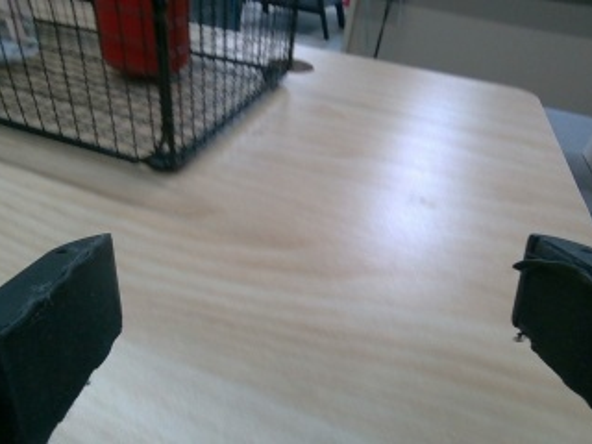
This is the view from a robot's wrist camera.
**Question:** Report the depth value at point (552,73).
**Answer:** roughly 139.9 cm

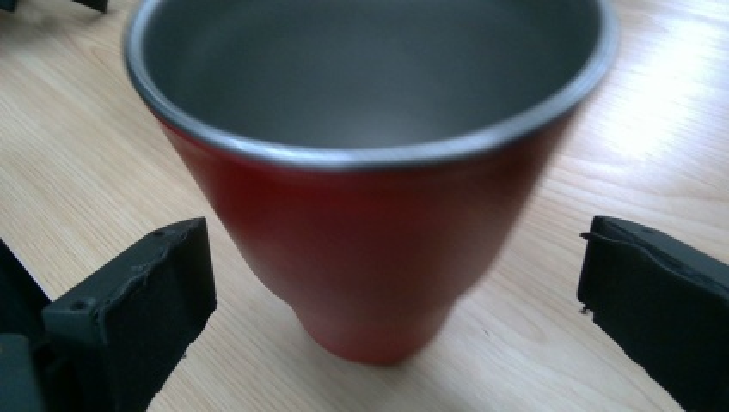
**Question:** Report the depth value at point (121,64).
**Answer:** roughly 29.6 cm

